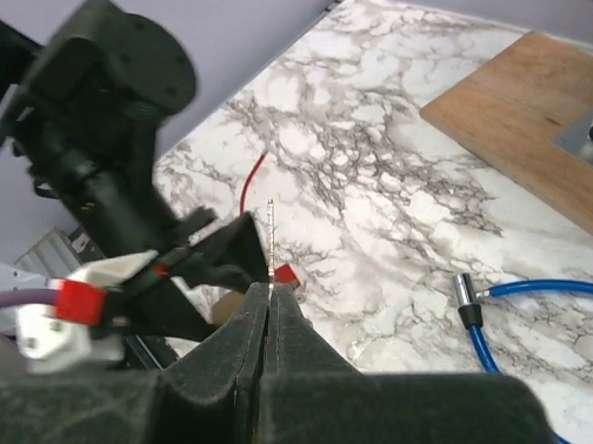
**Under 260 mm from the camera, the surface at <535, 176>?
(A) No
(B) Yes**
A

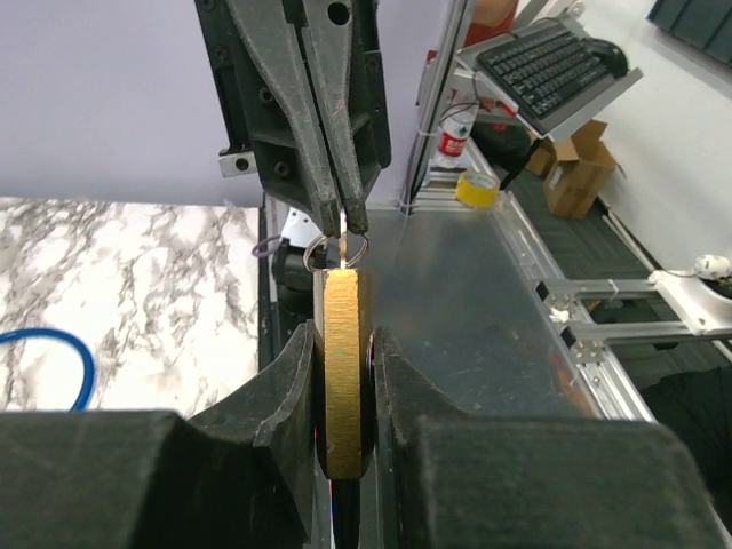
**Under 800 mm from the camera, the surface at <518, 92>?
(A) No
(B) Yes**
B

